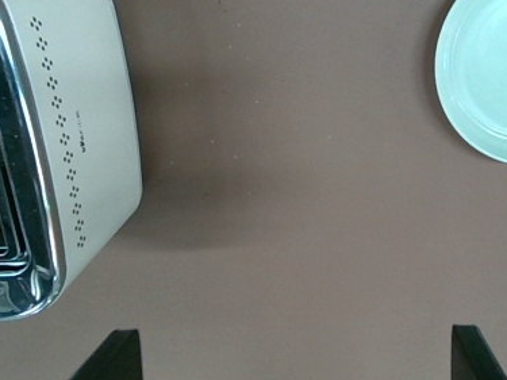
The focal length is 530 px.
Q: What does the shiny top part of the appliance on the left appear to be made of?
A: It appears to be made of polished metal, possibly chrome-plated.
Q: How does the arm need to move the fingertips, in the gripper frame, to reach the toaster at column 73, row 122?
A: left 18 cm / up 6 cm / forward 21 cm
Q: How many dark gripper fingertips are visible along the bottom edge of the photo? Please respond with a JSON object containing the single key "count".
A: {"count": 2}
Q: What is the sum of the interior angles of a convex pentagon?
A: The interior angles of a convex pentagon sum to 540 degrees.
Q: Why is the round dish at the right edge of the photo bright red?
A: It is pale turquoise, not red.
